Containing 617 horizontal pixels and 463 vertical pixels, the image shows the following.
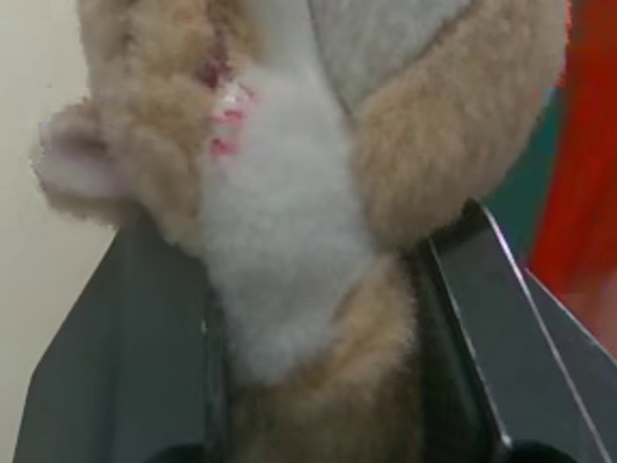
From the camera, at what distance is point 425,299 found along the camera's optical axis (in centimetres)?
6.9

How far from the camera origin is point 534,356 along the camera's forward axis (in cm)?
6.5

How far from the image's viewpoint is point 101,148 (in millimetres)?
73

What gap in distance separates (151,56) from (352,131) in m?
0.02

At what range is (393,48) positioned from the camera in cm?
7.2

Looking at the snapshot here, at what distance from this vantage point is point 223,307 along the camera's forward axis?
0.220ft

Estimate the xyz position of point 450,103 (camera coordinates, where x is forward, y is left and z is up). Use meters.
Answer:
(0.071, -0.012, 0.011)

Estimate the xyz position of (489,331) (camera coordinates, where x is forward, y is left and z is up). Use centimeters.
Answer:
(6.6, -1.3, -0.7)

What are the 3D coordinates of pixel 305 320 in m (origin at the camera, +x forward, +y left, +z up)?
(0.068, 0.000, -0.007)

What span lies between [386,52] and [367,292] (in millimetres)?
20

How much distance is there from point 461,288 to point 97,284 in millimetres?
29

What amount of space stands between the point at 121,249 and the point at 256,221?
0.041ft

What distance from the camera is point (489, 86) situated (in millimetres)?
73

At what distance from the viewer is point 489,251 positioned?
0.07 meters

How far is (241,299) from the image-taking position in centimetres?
6.7

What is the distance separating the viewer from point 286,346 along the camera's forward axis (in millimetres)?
68
